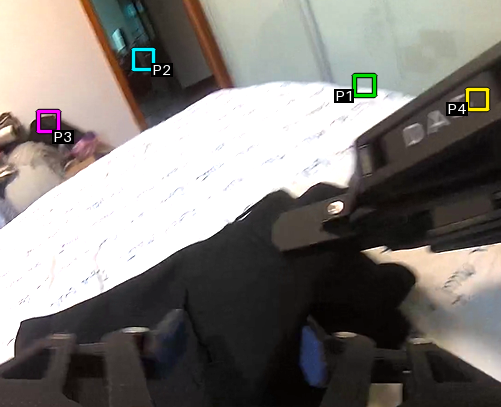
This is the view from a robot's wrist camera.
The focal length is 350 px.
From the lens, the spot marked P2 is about 376 centimetres away.
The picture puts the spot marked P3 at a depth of 206 centimetres.
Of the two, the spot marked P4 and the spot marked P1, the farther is the spot marked P1.
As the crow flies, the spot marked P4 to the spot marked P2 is 427 centimetres.
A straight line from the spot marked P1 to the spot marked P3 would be 208 centimetres long.
